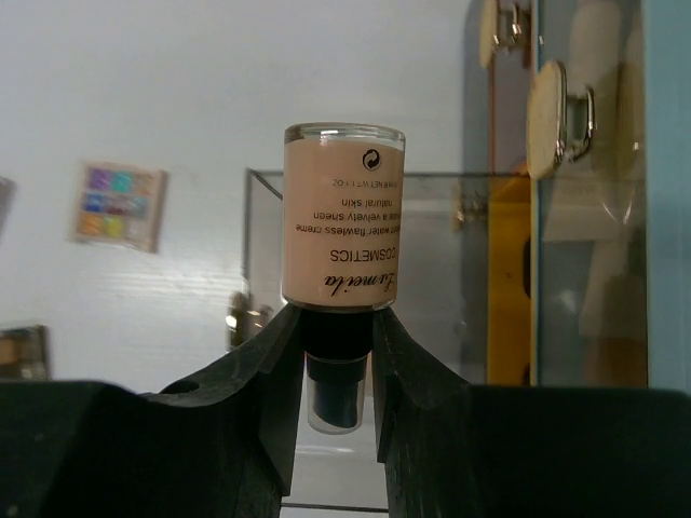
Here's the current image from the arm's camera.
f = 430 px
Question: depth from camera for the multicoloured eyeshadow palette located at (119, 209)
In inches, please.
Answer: 13.7 inches

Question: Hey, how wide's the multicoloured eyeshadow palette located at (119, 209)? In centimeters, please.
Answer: 6.9 centimeters

